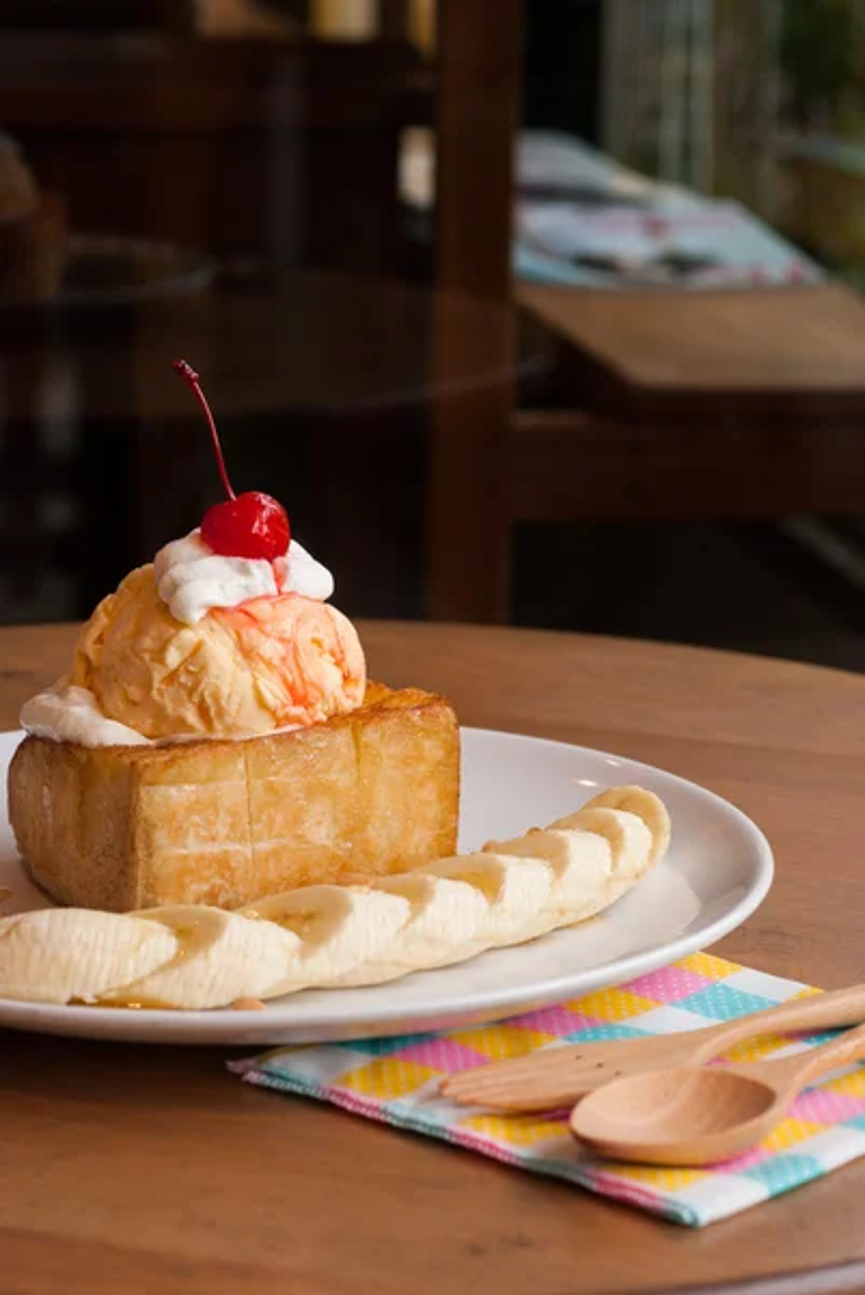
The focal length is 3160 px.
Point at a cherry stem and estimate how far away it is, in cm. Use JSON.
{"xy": [208, 415], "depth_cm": 69.8}
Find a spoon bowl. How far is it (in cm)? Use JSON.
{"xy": [678, 1116], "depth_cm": 60.2}
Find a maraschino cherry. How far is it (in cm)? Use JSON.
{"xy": [240, 510], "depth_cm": 71.0}
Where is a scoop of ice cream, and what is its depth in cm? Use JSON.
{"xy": [218, 663], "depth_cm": 69.7}
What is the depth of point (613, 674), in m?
0.932
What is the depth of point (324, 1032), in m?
0.622
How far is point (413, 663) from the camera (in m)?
0.935
